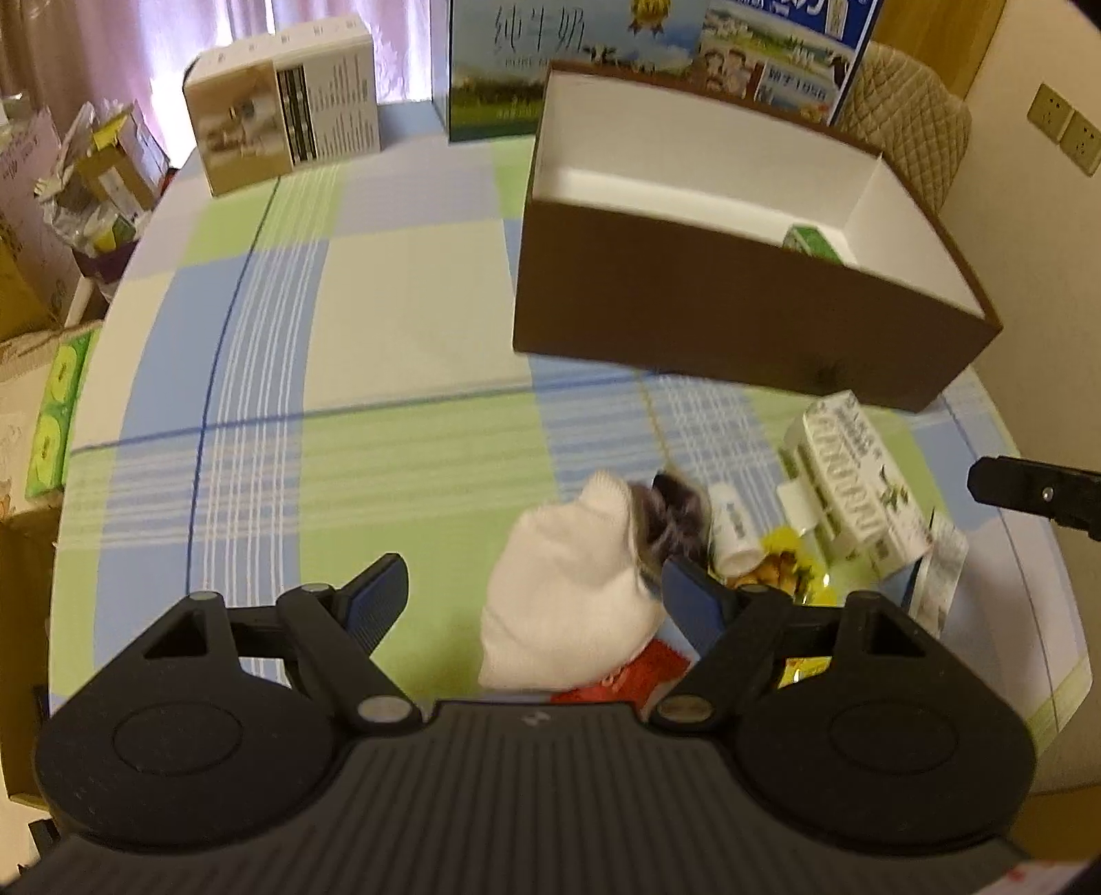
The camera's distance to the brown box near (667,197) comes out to 449mm.
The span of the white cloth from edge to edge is 67mm.
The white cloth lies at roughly 204mm from the camera.
